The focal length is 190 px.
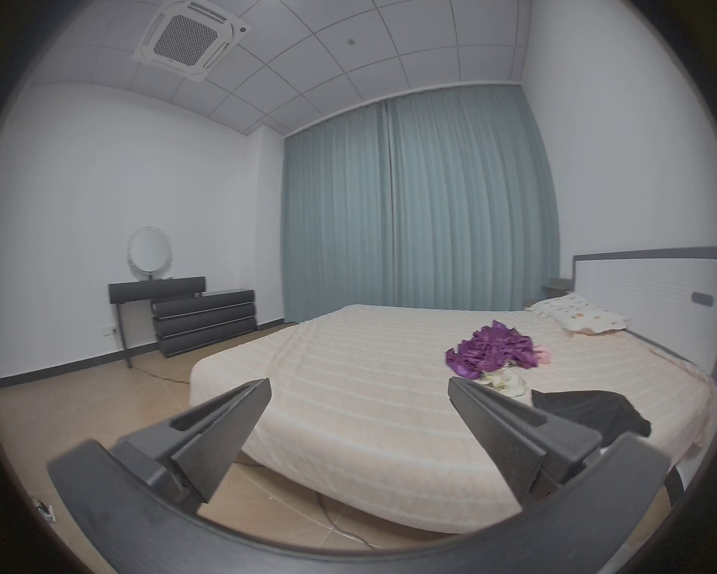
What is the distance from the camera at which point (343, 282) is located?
2291mm

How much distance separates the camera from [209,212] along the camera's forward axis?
1963mm

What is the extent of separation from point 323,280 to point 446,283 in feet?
4.665

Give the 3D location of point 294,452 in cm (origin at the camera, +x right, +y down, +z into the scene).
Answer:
(-14.8, 38.8, 35.7)

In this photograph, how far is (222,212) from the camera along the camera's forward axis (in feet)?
6.968

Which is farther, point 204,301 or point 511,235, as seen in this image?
point 204,301

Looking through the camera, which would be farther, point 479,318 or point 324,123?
point 324,123

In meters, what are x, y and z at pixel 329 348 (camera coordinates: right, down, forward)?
(-0.119, 0.270, 0.823)

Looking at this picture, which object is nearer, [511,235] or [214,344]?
[511,235]

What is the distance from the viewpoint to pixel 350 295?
2.262 metres

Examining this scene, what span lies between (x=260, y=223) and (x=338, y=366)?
2.334 metres

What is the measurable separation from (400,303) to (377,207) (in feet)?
3.517

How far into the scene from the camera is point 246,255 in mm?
2331

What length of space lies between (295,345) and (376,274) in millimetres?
1412

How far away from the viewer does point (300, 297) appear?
101.46 inches

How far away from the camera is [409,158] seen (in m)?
1.812

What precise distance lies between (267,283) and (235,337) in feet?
2.687

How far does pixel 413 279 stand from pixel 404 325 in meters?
0.894

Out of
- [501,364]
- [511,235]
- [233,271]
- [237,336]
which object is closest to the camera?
[501,364]

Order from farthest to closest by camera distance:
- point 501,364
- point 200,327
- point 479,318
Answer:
point 200,327 → point 479,318 → point 501,364

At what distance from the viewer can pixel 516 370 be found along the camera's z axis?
51.6cm

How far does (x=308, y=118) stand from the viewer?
2.143 meters

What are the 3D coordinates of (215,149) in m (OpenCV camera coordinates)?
(-1.889, -1.835, 1.868)
